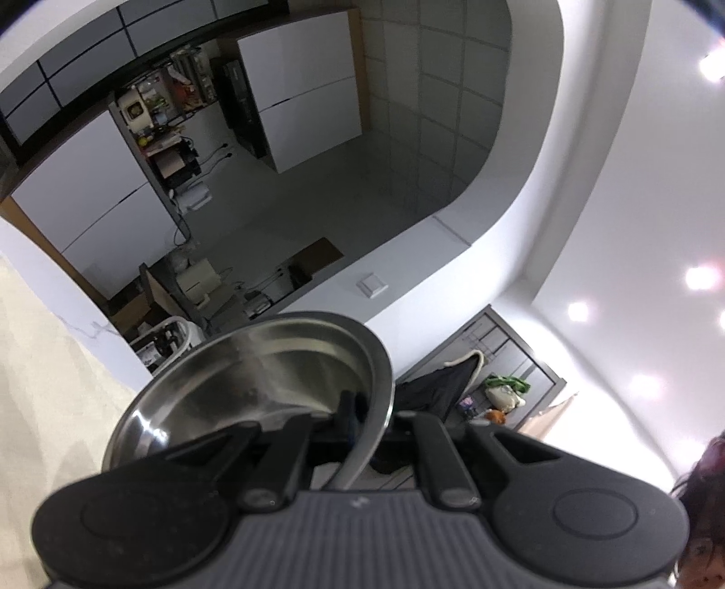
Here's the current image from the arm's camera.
Prompt: Which of the spot at (544,227) and the shiny steel bowl @ (253,385) is at the front, depth-wise?
Response: The closer one is the shiny steel bowl @ (253,385).

Prompt: Determine the distance from the spot at (606,138) to the shiny steel bowl @ (253,385).
Response: roughly 5.5 ft

Prompt: Tell me the distance from the camera to the spot at (585,177).
Response: I'd say 4.1 ft.

